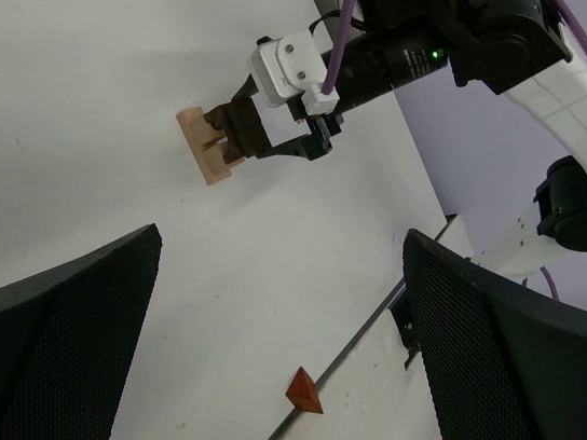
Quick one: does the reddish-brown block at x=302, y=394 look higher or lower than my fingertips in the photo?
lower
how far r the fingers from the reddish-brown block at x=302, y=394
421mm
